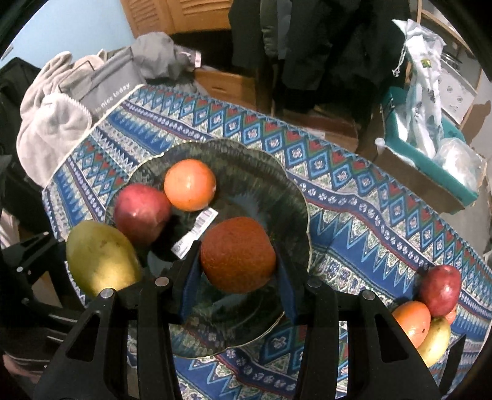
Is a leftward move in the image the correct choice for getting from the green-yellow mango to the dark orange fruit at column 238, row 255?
no
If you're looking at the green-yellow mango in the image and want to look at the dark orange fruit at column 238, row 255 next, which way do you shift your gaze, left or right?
right
